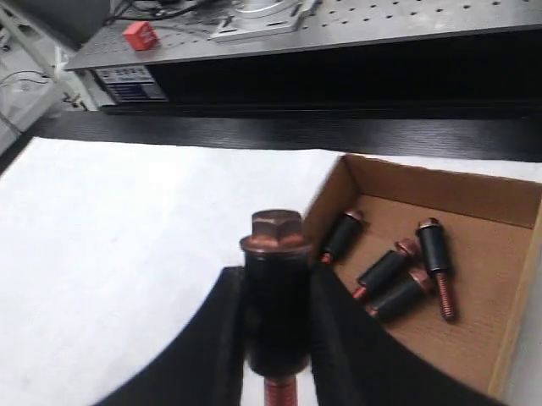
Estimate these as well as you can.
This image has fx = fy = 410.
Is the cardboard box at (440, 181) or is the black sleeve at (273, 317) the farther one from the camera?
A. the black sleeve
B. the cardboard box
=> B
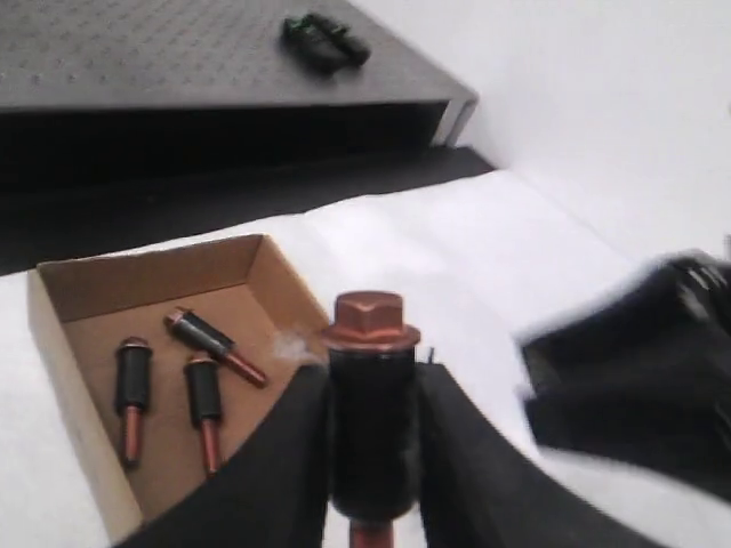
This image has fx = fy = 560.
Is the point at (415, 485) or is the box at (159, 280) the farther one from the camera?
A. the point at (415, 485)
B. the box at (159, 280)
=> B
